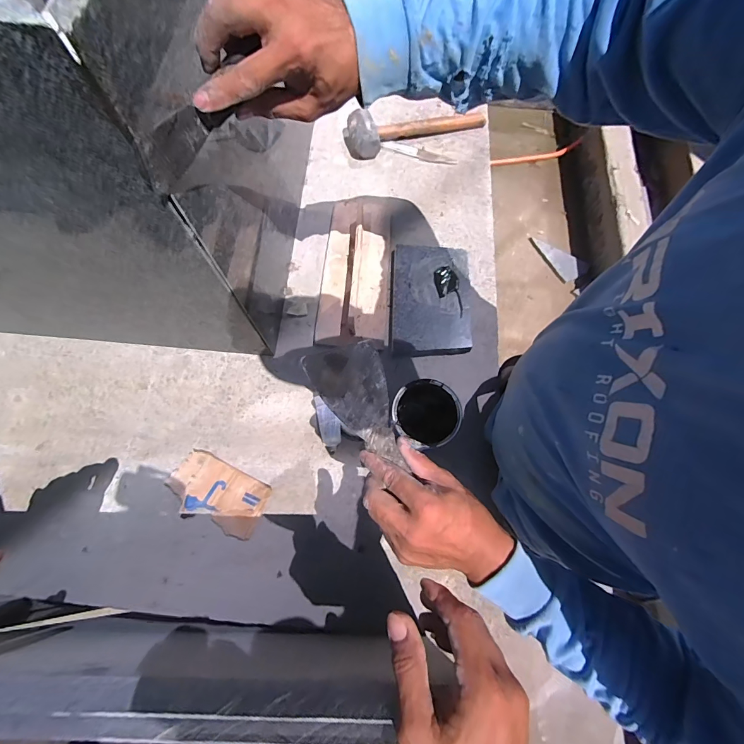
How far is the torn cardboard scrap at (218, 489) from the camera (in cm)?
58.2
